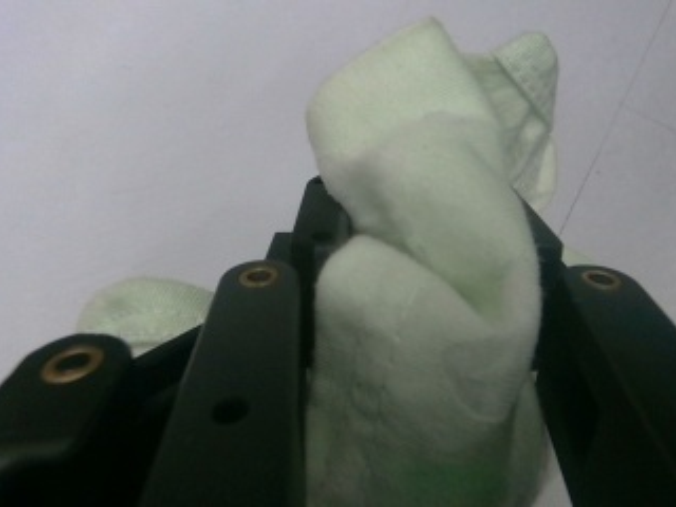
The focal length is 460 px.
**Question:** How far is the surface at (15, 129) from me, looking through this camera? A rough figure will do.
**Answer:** approximately 8 inches

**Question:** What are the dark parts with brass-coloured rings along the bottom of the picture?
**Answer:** Robot gripper jaws

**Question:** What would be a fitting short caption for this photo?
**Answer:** Gripper pinching a crumpled pale cloth

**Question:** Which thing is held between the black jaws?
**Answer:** A bunched-up pale fabric

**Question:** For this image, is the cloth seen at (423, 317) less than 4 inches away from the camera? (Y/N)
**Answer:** Y

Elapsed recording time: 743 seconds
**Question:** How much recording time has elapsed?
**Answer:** The elapsed recording time is 743 seconds.

